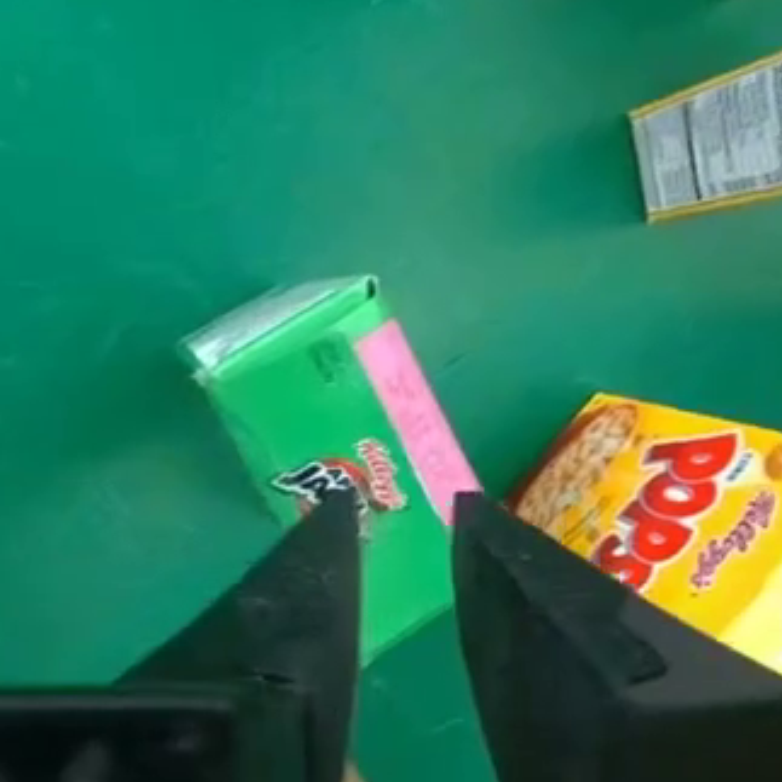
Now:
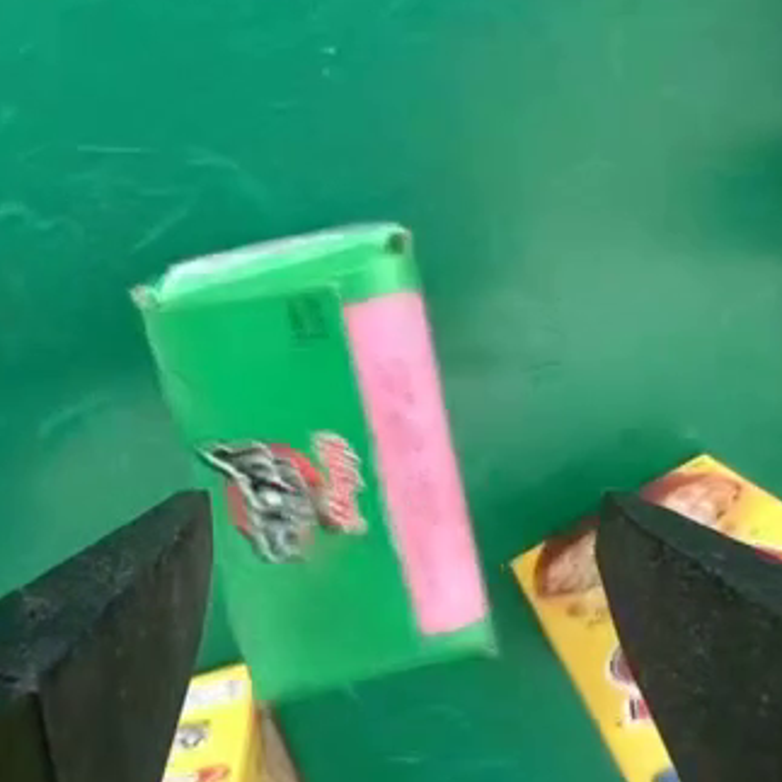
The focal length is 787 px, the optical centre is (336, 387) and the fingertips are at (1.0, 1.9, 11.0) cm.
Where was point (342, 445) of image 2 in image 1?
[375, 444]
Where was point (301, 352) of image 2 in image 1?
[330, 385]
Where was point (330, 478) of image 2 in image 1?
[371, 471]
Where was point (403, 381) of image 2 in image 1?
[403, 385]
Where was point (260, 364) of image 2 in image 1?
[302, 402]
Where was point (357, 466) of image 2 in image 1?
[388, 456]
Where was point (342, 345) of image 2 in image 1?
[359, 371]
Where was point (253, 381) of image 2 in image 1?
[300, 417]
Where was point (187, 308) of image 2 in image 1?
[236, 376]
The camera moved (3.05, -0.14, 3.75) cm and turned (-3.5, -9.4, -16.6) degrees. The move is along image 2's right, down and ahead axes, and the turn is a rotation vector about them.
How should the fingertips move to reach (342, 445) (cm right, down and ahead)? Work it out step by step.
Same point in image 1: (375, 444)
Lens distortion: small
Corrected for the turn = (375, 444) rotated by (3.5, 9.4, 16.6) degrees = (493, 425)
Shift in x = 493 - 342 = 151 px
Pixels from centre = 493 - 336 = 157 px
Depth = (focal length × move right - pixels from centre × move ahead) / shift = (787 × 3.05 - 157 × 3.75) / 151 = (2400.35 - 588.75) / 151 = 1811.6 / 151 = 12.0 cm
Right of the camera = (x - centre x) × depth / focal length = (342 - 336) × 12.0 / 787 = 0.1 cm
Down from the camera = (y - centre y) × depth / focal length = (445 - 387) × 12.0 / 787 = 0.9 cm
From the fingertips = (right, down, depth) - fingertips = (0.1, 0.9, 12.0) - (1.0, 1.9, 11.0) = (-0.9, -1.0, 1.0) cm
Would the fingertips close on that exact spot? maybe
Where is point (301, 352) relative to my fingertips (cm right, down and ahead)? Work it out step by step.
Same point in image 1: (330, 385)
Lens distortion: small
Corrected for the turn = (330, 385) rotated by (3.5, 9.4, 16.6) degrees = (466, 354)
Shift in x = 466 - 301 = 165 px
Pixels from centre = 466 - 336 = 130 px
Depth = (focal length × move right - pixels from centre × move ahead) / shift = (787 × 3.05 - 130 × 3.75) / 165 = (2400.35 - 487.5) / 165 = 1912.85 / 165 = 11.6 cm
Right of the camera = (x - centre x) × depth / focal length = (301 - 336) × 11.6 / 787 = -0.5 cm
Down from the camera = (y - centre y) × depth / focal length = (352 - 387) × 11.6 / 787 = -0.5 cm
From the fingertips = (right, down, depth) - fingertips = (-0.5, -0.5, 11.6) - (1.0, 1.9, 11.0) = (-1.5, -2.4, 0.6) cm
Would the fingertips close on that exact spot? no
